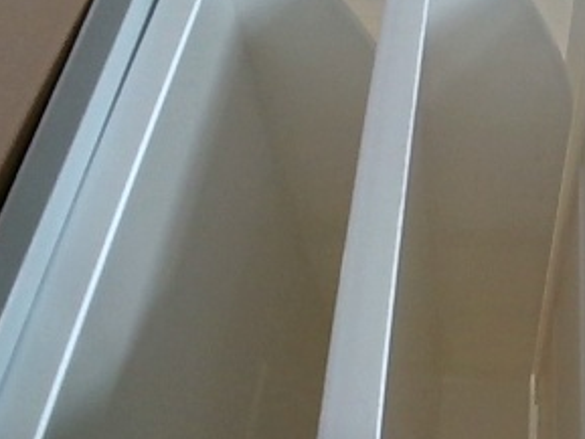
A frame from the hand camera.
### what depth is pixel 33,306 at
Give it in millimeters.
roughly 180 millimeters

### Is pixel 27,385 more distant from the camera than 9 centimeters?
yes

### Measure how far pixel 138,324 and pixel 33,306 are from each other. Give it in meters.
roughly 0.034 meters

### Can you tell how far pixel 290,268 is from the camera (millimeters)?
roughly 341 millimeters

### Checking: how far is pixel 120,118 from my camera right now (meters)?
roughly 0.212 meters

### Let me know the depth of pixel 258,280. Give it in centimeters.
roughly 30.2 centimeters

